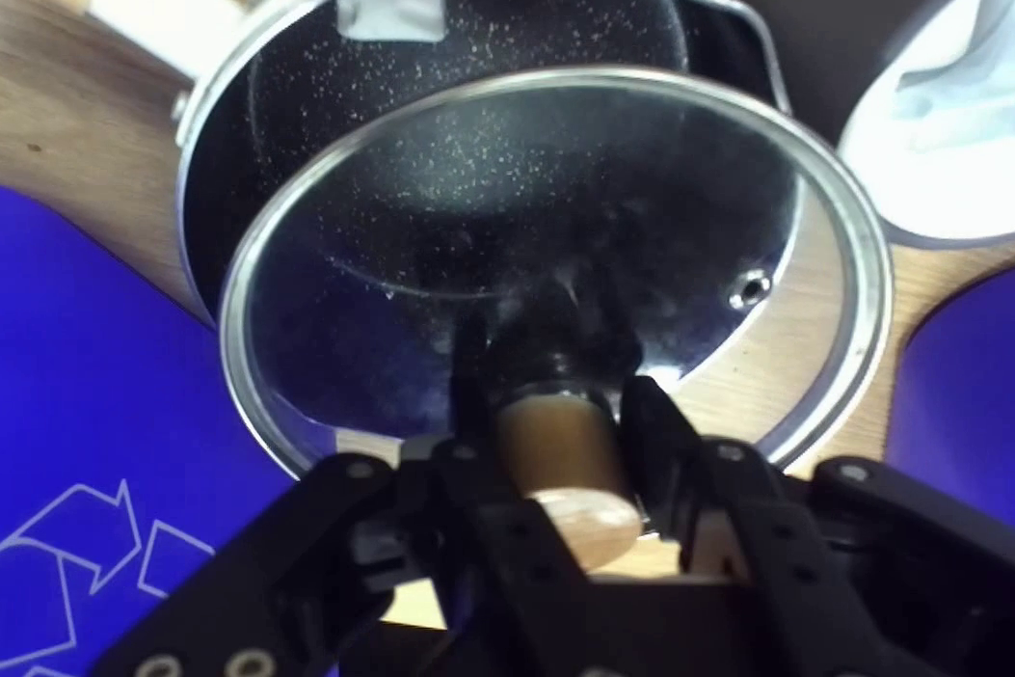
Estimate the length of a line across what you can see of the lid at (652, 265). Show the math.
True span ≈ 14.4 cm
Opposite edges: (229, 275), (887, 260)
Span in pixels = √((887 − 229)² + (275 − 260)²) = 658 px
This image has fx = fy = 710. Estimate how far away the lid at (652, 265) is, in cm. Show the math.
Distance from the camera = focal length × true span ÷ span in pixels = 710 × 14.4 ÷ 658 = 15.5 cm
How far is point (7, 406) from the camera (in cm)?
20.0
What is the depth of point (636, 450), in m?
0.152
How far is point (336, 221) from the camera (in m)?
0.156
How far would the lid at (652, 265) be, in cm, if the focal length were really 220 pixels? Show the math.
Distance from the camera = focal length × true span ÷ span in pixels = 220 × 14.4 ÷ 658 = 4.8 cm
